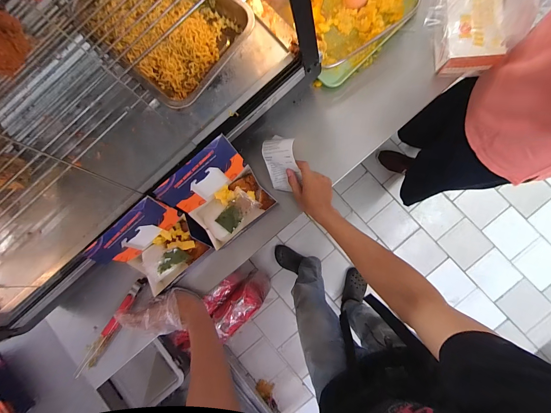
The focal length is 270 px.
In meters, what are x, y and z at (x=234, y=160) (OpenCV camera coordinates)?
(-0.090, -0.099, 0.575)

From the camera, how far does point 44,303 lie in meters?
0.585

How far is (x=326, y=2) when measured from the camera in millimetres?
668

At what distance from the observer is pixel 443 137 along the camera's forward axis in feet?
3.113

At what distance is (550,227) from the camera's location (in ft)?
4.565

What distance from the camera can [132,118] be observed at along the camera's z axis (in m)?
0.558

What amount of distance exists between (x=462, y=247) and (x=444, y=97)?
0.900 m

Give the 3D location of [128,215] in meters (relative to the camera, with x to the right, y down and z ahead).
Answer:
(-0.293, 0.017, 0.528)

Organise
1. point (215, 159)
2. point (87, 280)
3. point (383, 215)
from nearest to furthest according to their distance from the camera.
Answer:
point (215, 159), point (87, 280), point (383, 215)

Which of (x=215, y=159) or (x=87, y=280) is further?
(x=87, y=280)

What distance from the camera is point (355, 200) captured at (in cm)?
149.2

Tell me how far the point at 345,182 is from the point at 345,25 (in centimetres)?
92.8

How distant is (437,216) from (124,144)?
1.497 metres

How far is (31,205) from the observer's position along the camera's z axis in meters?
0.569

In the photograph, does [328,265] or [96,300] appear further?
[328,265]

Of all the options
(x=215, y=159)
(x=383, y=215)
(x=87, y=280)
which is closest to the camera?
(x=215, y=159)

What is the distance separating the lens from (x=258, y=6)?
543mm

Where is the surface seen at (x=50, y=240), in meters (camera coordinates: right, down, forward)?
(-0.506, 0.077, 0.594)

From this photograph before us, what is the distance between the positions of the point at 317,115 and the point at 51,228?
669 mm

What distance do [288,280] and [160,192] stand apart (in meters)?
1.131

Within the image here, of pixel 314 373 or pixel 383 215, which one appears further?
pixel 383 215

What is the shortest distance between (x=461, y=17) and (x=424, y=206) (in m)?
1.053

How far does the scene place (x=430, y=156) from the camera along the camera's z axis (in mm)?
1013
